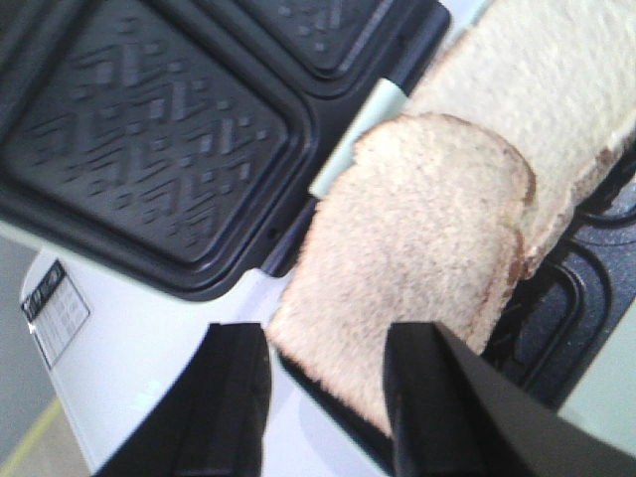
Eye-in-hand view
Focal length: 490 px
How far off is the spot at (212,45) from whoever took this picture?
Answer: 9.0 inches
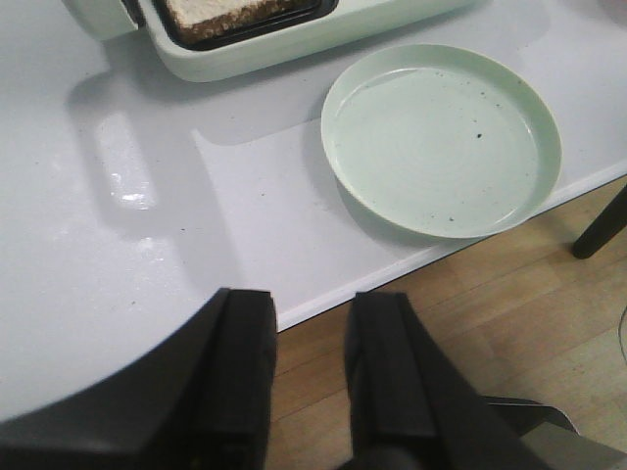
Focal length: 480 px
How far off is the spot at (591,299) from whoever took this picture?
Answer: 45.0 inches
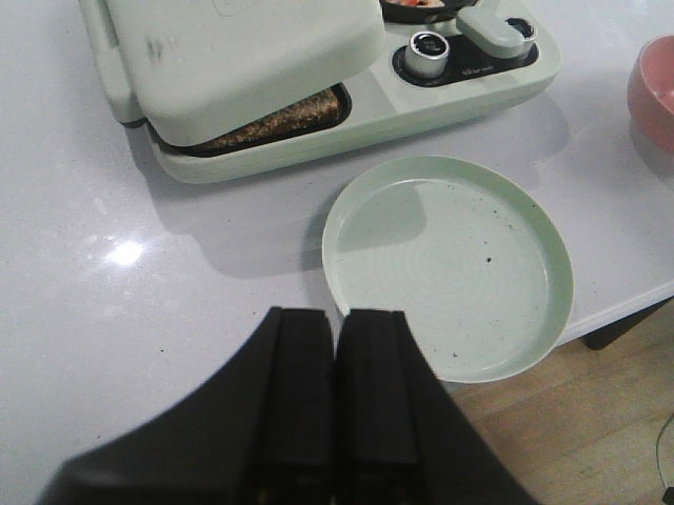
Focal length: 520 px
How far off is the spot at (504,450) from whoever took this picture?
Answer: 42.1 inches
